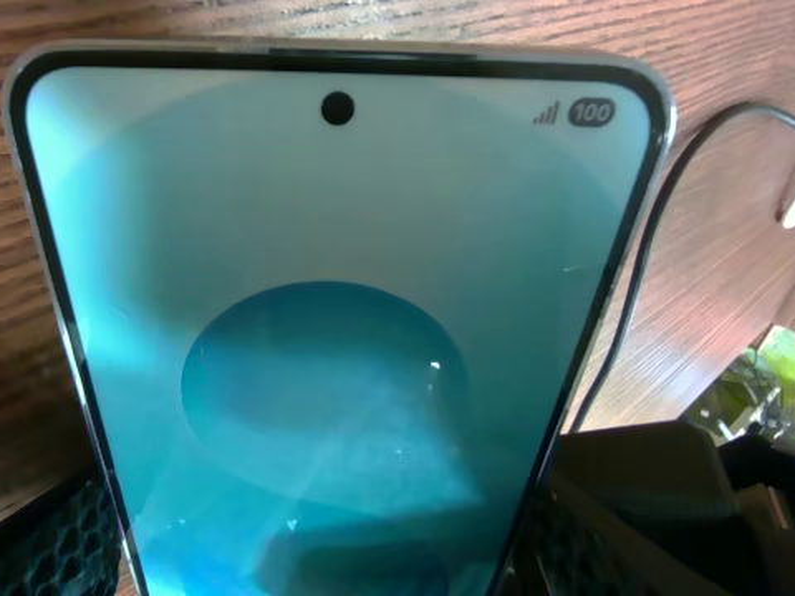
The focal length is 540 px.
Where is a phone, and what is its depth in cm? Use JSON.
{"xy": [335, 216], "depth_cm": 5.9}
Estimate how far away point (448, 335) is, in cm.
6.8
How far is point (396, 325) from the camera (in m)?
0.067
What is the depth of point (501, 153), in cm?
5.6
